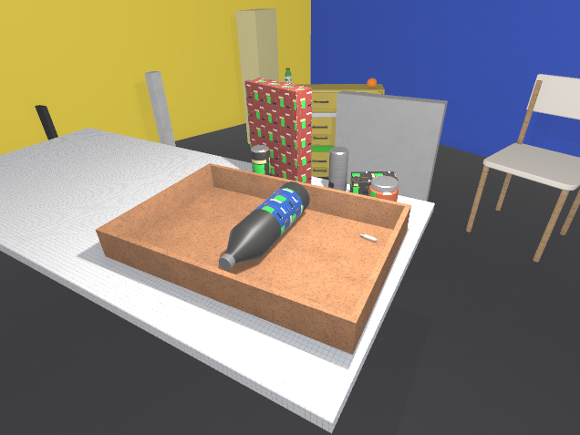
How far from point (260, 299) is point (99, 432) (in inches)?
40.50

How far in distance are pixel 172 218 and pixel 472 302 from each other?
143.8 centimetres

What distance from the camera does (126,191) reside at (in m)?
1.108

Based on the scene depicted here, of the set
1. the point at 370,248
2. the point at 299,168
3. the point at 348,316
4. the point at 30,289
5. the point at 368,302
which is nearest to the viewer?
the point at 348,316

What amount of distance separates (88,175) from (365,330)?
3.484 ft

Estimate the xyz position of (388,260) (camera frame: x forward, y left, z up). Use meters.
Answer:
(0.716, -0.198, -0.086)

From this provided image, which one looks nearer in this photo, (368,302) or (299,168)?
(368,302)

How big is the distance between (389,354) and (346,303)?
92.1 cm

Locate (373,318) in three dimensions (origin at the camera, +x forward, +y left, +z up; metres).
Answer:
(0.652, -0.152, -0.184)

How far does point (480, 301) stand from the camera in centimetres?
169.1

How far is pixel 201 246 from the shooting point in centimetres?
84.9

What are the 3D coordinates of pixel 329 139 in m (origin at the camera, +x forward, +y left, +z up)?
(2.700, -0.299, 0.584)

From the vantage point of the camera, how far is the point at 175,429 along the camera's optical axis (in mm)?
1227

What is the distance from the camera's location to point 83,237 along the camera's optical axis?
90.1 centimetres

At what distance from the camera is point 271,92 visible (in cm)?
94.6

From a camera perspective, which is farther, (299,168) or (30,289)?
(30,289)

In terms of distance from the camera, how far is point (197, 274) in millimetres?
689

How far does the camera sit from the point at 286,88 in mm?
908

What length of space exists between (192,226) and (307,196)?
306 millimetres

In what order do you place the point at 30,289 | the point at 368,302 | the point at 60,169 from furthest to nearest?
1. the point at 30,289
2. the point at 60,169
3. the point at 368,302

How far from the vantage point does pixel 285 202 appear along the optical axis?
2.803ft

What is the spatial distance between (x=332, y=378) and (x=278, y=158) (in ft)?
2.113
